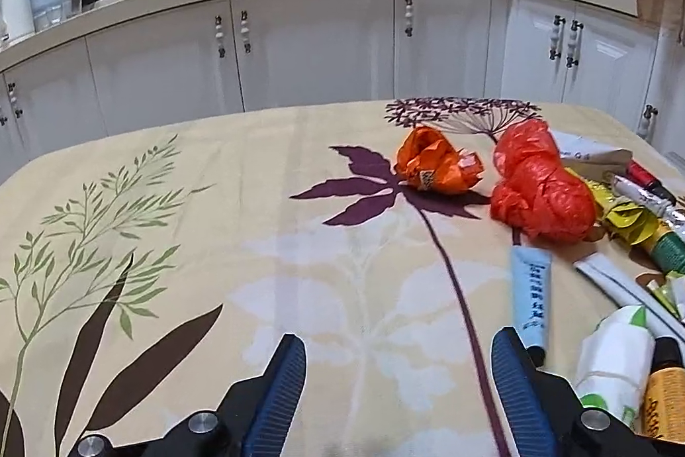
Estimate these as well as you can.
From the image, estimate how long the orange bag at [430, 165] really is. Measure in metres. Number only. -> 0.056
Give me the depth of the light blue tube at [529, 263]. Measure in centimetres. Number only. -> 21.3
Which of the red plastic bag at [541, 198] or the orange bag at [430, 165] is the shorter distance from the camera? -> red plastic bag
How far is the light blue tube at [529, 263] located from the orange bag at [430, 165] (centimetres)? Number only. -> 9.3
